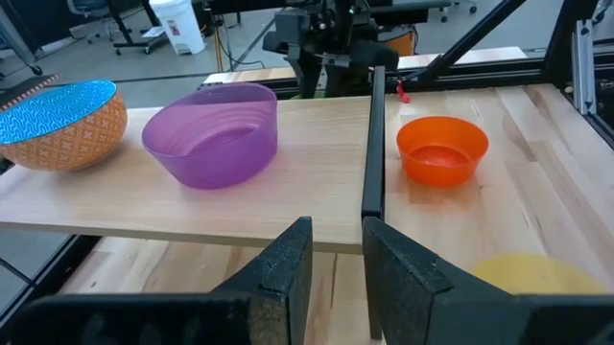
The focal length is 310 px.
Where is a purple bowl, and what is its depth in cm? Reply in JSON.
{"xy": [212, 133], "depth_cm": 31.9}
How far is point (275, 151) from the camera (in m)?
0.284
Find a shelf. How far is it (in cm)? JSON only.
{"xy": [287, 182], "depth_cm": 25.4}
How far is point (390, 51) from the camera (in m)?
0.374
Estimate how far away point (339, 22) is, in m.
0.377
